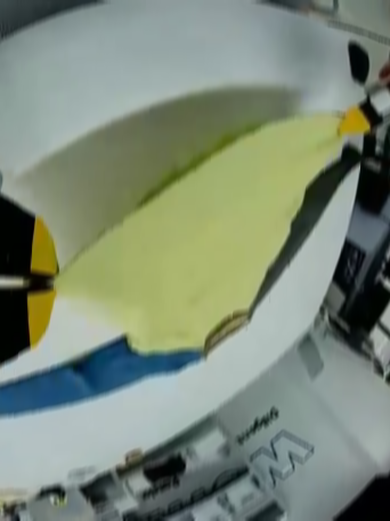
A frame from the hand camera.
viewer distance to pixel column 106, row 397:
355 mm
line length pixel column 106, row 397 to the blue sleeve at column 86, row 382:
89 mm
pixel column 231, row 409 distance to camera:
2201 mm
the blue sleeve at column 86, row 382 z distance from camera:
293 mm
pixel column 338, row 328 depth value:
2194 mm
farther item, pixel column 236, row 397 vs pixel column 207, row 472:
pixel column 236, row 397
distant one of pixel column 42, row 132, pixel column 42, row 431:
pixel column 42, row 431
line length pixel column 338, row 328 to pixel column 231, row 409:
1434 mm
